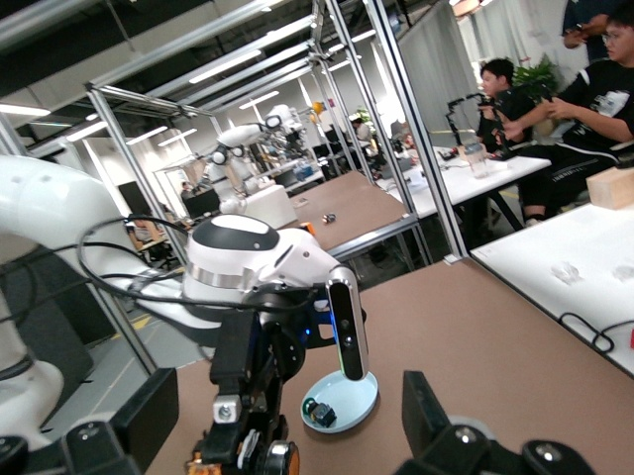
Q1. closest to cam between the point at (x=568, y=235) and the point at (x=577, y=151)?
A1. the point at (x=568, y=235)

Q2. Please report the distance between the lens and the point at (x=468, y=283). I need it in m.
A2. 1.123 m

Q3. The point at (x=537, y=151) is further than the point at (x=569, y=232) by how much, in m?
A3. 1.025 m

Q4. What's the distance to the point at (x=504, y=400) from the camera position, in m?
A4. 0.694 m

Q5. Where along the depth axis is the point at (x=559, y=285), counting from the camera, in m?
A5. 0.936 m

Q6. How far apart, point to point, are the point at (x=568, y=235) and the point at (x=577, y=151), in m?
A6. 1.264 m

